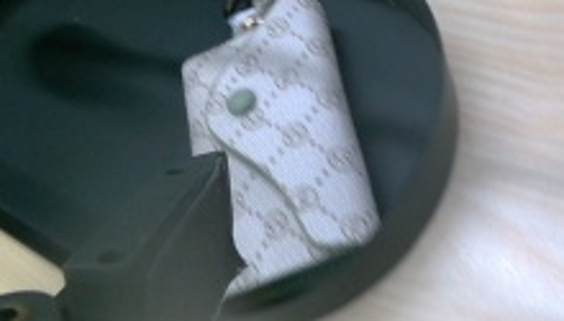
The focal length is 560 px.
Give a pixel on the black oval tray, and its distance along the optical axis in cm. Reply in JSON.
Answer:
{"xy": [429, 145], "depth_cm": 16.3}

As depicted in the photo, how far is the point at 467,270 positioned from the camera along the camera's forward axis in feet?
0.56

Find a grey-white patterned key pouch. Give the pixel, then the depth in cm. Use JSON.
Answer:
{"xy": [283, 145], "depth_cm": 19.2}

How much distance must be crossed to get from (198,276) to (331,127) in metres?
0.11

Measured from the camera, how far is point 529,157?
17.6 centimetres

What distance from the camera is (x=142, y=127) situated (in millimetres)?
259

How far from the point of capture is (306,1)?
22.2 centimetres

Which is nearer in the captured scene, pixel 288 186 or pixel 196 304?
pixel 196 304

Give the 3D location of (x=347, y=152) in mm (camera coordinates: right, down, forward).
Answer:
(22, -3, 187)

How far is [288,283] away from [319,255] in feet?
0.05

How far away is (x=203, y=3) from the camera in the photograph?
10.85 inches

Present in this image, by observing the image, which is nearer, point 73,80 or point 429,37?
point 429,37

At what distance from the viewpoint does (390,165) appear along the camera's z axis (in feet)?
0.64

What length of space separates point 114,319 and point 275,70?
0.15 m

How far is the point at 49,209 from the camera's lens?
0.860 ft

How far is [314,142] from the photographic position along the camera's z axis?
0.19 m

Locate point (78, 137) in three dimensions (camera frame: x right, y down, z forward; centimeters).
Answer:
(-9.1, -1.1, 27.4)

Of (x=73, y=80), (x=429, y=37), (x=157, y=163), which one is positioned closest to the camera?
(x=429, y=37)
